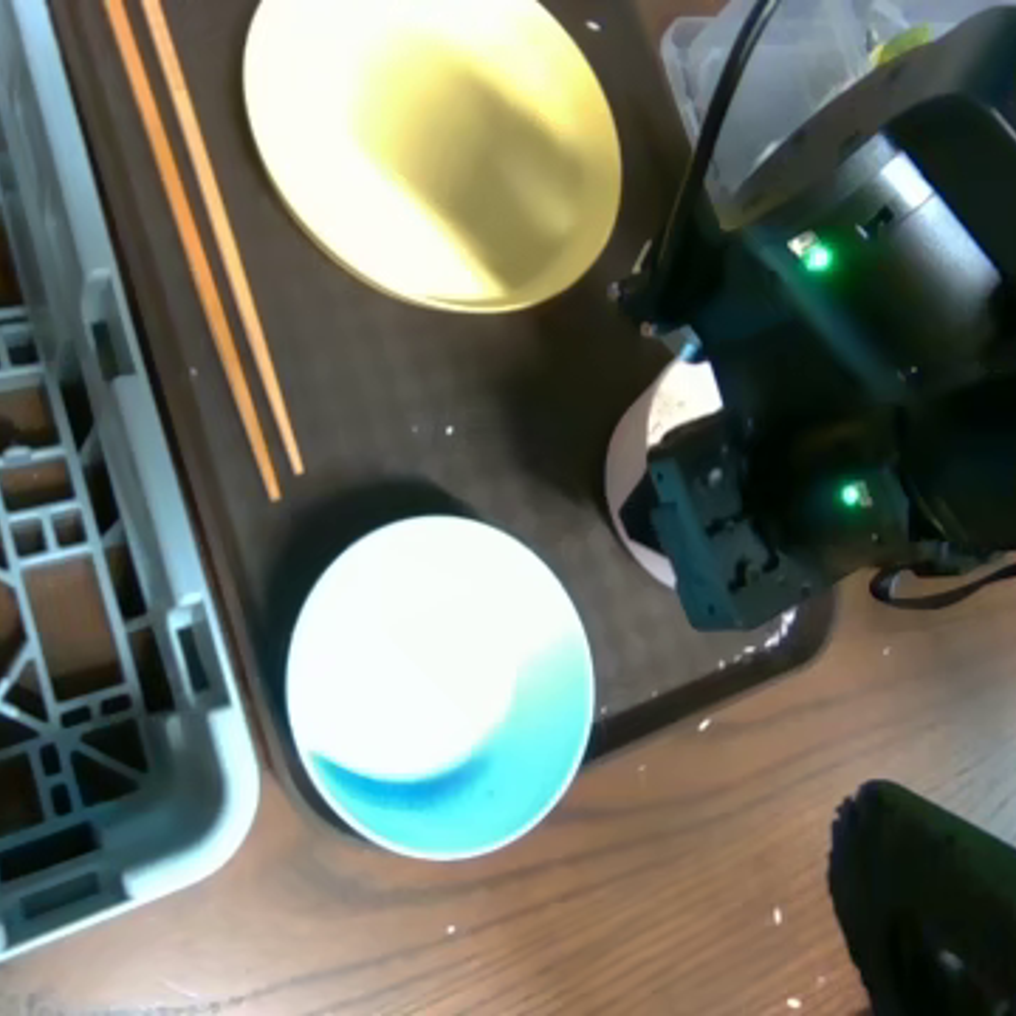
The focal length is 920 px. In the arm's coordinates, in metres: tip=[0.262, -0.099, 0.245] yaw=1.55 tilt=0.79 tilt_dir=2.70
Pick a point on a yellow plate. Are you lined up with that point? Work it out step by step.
Yellow plate: at (427, 103)
Going straight down, the gripper lands at: (110, 770)
Offset right in the image ≈ 0.118 m
Offset up in the image ≈ 0.300 m
Image right, in the arm's axes = (cos(yaw), sin(yaw)) = (cos(1.55), sin(1.55)) = (0.021, 1.000)
Image up, in the arm's axes = (-sin(yaw), cos(yaw)) = (-1.000, 0.021)
Move = offset right · image right + offset up · image up = 0.118 · (0.021, 1.000) + 0.300 · (-1.000, 0.021) = (-0.298, 0.124) m
New position = tip + move = (0.262, -0.099) + (-0.298, 0.124) = (-0.036, 0.025) m
Length of the move = √((-0.298)² + 0.124²) = 0.323 m
Lined up (within 0.02 m)? 0.323 ≥ 0.02, so no
